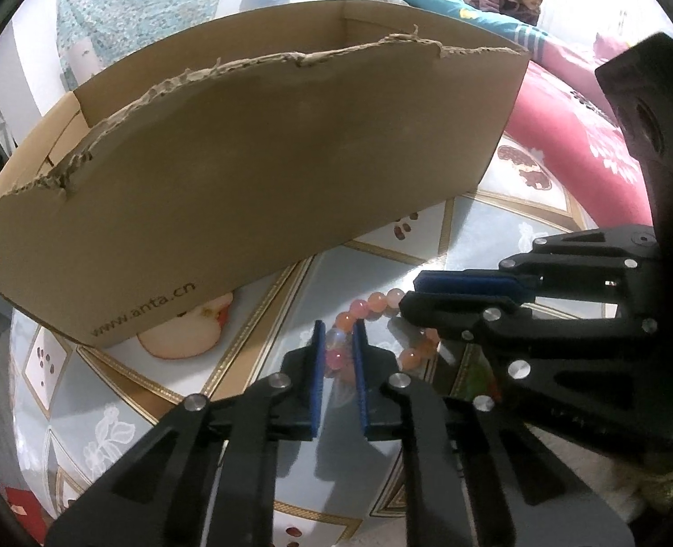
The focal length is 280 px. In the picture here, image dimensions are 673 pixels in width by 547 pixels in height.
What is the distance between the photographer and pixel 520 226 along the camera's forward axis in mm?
162

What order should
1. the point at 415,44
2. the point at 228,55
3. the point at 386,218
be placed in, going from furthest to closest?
1. the point at 228,55
2. the point at 386,218
3. the point at 415,44

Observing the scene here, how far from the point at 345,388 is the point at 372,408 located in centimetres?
5.1

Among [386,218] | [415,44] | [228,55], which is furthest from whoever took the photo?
[228,55]

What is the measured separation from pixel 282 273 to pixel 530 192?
204 millimetres

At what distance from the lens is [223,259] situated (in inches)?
4.59

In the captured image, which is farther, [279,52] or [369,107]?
[279,52]

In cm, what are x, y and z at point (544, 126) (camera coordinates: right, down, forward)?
(25.6, -17.7, 22.6)

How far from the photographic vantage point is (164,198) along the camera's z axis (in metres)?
0.075

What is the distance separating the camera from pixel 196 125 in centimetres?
6.1

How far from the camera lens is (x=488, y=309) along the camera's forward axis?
8.9 cm

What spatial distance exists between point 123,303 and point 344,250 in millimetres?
122

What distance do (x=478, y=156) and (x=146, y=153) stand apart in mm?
171

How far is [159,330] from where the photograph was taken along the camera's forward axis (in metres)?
0.128

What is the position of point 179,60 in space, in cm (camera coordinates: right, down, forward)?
(-14.0, -18.5, 15.6)

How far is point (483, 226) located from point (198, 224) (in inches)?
6.54

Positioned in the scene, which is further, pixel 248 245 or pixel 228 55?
pixel 228 55

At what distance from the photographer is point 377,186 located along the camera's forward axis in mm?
125

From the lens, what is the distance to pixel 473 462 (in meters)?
0.050

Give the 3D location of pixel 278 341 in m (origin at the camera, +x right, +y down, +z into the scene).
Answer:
(-0.028, 0.033, 0.128)

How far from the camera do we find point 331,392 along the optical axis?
11.6cm

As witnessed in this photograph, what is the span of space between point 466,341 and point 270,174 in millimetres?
97

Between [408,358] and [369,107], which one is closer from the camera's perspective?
[369,107]
